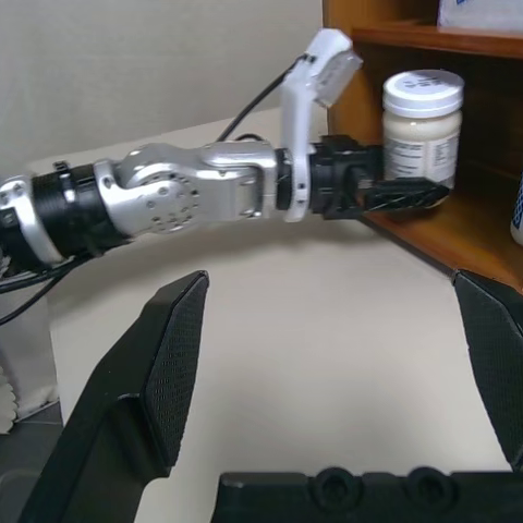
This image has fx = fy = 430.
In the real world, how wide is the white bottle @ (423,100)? 52 mm
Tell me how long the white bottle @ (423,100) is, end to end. 78 mm
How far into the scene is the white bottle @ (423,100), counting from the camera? 280 mm
